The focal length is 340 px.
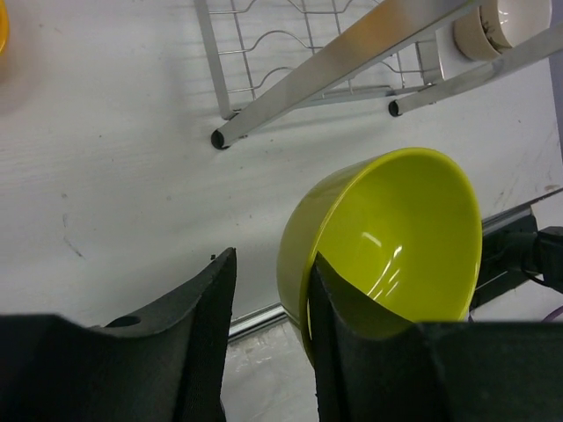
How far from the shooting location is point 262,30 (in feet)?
1.280

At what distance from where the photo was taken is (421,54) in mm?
430

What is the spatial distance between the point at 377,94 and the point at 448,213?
1.072ft

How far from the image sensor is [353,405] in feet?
0.215

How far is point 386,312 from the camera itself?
8.2cm

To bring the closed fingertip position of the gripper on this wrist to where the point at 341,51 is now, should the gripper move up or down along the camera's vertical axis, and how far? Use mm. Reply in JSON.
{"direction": "up", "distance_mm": 105}

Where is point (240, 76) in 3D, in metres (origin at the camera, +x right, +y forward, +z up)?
(-0.052, 0.381, 0.153)

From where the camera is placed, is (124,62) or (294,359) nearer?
(124,62)

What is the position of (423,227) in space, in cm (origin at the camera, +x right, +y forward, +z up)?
(7.7, 19.3, -0.8)

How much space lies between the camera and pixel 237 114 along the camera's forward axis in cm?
30.8

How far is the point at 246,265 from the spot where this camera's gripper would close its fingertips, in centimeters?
24.9

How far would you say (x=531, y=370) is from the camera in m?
0.031

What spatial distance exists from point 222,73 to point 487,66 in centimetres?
26.9

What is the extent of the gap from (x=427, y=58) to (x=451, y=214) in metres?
0.328

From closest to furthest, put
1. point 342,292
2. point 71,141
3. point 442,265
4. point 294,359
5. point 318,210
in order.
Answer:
point 342,292 → point 318,210 → point 442,265 → point 71,141 → point 294,359

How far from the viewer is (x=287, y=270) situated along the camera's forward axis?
0.473ft

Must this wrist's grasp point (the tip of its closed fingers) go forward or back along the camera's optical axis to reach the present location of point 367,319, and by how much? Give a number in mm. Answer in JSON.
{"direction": "back", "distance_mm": 72}

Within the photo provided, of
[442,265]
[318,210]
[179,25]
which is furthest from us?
[179,25]

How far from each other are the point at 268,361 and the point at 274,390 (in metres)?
0.037

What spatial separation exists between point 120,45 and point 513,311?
0.710 meters

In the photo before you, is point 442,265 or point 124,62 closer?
point 442,265

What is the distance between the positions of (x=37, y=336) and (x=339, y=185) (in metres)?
0.114

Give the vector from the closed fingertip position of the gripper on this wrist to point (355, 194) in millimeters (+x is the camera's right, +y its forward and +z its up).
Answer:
(47, 45, 35)

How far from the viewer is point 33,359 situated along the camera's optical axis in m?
0.034

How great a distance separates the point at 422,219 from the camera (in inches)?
7.51

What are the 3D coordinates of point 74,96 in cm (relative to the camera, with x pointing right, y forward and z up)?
(-19.8, 31.6, 11.0)
